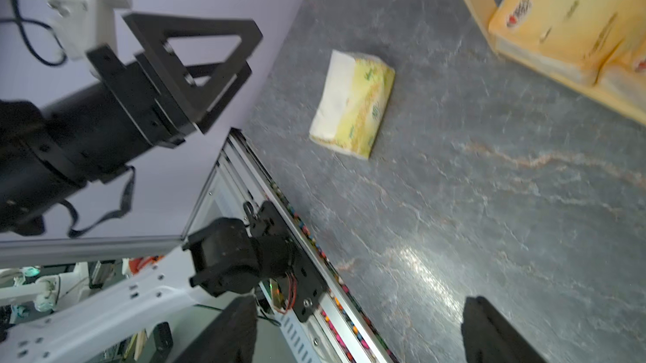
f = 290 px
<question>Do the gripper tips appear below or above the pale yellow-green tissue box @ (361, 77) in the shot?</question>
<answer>below</answer>
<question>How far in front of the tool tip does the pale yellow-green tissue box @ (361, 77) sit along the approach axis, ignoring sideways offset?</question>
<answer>34.1 cm</answer>
